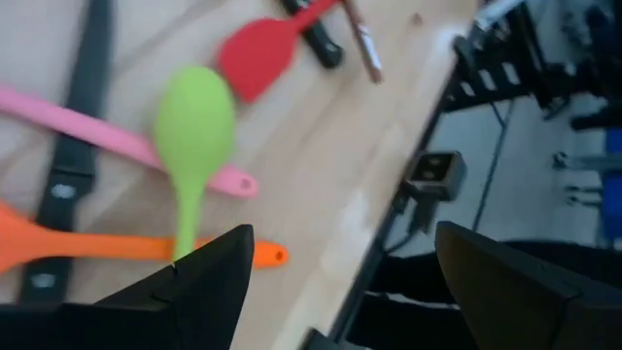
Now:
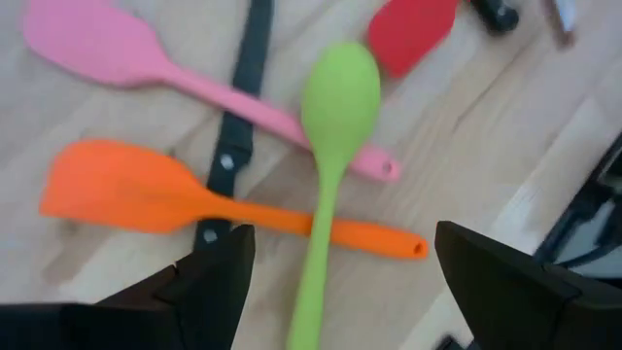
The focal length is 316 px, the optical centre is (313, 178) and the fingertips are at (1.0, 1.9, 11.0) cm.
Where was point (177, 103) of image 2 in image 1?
out of view
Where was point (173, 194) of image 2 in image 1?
out of view
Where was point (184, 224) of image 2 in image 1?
[7, 270]
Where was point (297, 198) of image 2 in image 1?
[154, 222]
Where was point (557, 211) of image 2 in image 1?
[381, 209]
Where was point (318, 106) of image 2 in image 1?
[173, 130]
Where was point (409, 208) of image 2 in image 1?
[268, 218]
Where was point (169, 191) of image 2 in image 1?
out of view
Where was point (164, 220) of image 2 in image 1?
out of view
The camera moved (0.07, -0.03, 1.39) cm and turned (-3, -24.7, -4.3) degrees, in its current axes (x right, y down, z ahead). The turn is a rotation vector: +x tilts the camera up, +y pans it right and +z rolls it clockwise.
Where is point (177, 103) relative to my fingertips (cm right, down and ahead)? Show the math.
Match in image 1: out of view, so can't triangulate
Estimated depth ≈ 16.6 cm
Right of the camera = (x − centre x) × depth ÷ focal length = (177 − 313) × 16.6 ÷ 316 = -7.1 cm
Down from the camera = (y − centre y) × depth ÷ focal length = (103 − 178) × 16.6 ÷ 316 = -3.9 cm
From the fingertips = (right, down, depth) − fingertips = (-7.1, -3.9, 16.6) − (1.0, 1.9, 11.0) = (-8.1, -5.8, 5.6) cm
Between the fingers? no
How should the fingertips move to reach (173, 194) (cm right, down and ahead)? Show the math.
Match in image 1: out of view, so can't triangulate
Estimated depth ≈ 14.8 cm
Right of the camera = (x − centre x) × depth ÷ focal length = (173 − 313) × 14.8 ÷ 316 = -6.6 cm
Down from the camera = (y − centre y) × depth ÷ focal length = (194 − 178) × 14.8 ÷ 316 = 0.7 cm
From the fingertips = (right, down, depth) − fingertips = (-6.6, 0.7, 14.8) − (1.0, 1.9, 11.0) = (-7.6, -1.2, 3.8) cm
Between the fingers? no
